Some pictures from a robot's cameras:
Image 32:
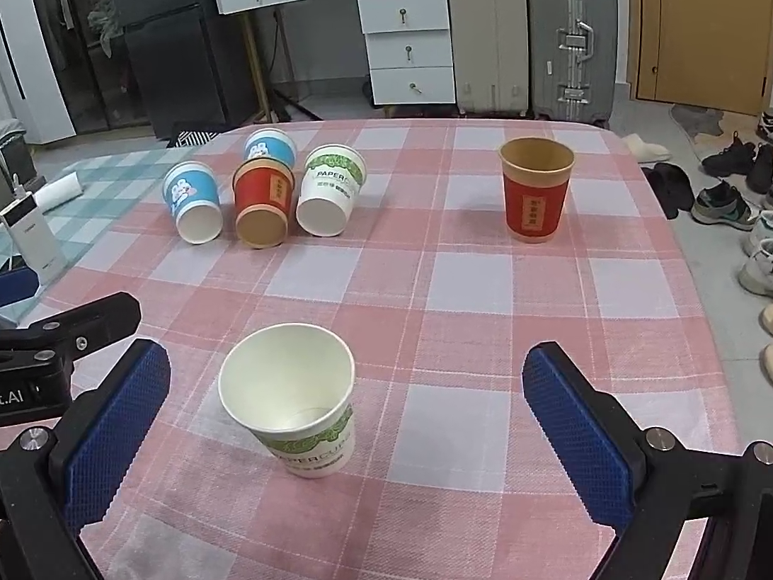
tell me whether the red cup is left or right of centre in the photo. Left.
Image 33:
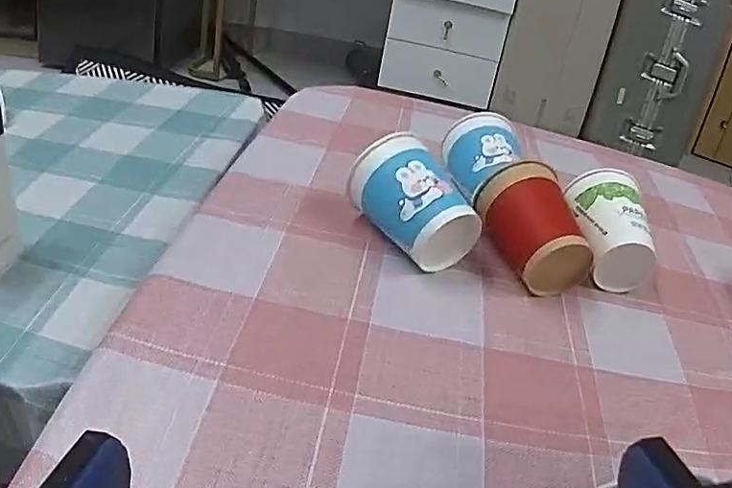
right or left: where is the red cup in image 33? Right.
